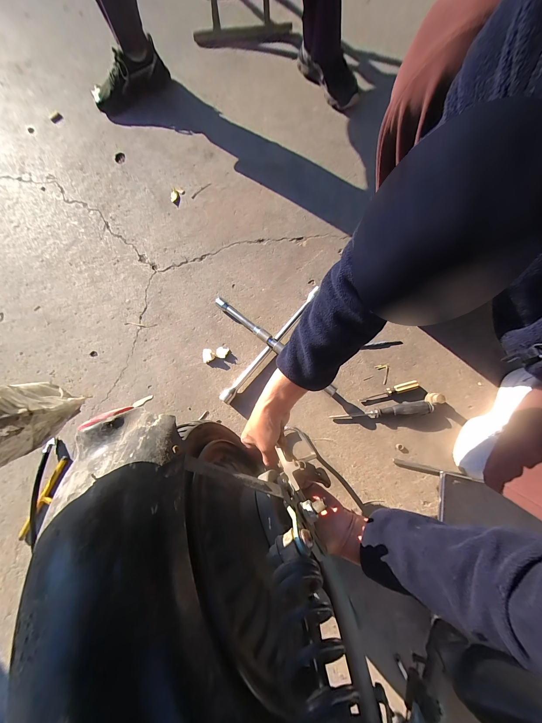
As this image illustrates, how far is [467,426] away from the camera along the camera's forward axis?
474mm

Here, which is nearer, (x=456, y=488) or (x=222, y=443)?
(x=222, y=443)

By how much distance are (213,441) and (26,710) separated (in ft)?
0.764

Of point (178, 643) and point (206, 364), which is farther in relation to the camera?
point (206, 364)

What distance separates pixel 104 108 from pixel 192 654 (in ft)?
3.399

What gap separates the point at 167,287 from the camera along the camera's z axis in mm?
578

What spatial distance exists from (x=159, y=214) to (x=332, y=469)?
710mm

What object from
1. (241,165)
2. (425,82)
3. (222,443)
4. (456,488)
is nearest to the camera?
(425,82)

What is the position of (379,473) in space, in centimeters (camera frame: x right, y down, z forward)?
(21.3, 22.1, 48.4)

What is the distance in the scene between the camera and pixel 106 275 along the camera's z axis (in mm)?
585

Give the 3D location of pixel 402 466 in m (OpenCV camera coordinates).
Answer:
(0.255, 0.204, 0.480)

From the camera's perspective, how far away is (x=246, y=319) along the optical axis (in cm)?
53.2

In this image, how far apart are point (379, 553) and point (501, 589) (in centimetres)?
11.8

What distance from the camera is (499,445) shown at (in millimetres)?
394

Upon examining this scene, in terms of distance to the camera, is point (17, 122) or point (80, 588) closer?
point (80, 588)

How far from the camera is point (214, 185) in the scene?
1.992 ft

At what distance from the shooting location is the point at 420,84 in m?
0.203

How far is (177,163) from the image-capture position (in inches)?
24.40

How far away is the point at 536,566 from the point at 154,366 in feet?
2.037

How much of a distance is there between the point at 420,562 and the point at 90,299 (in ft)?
2.511

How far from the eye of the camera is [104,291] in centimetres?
58.0

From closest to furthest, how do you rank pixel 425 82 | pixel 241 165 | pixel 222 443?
pixel 425 82 < pixel 222 443 < pixel 241 165

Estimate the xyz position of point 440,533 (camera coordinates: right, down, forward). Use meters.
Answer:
(0.207, 0.211, 0.303)
